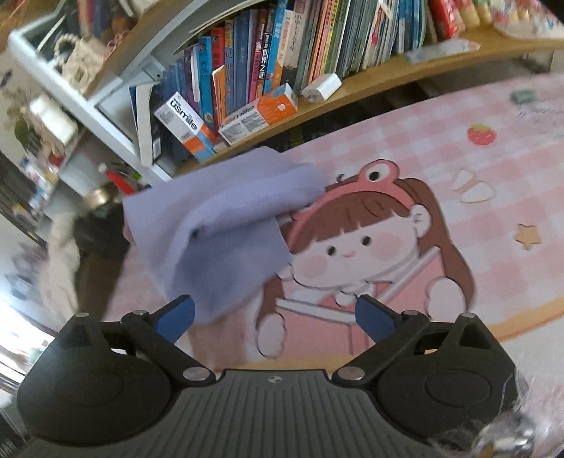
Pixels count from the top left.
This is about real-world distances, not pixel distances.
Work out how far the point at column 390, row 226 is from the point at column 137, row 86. approx. 0.466 m
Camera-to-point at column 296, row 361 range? approx. 0.212 m
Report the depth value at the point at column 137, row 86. approx. 0.378 m
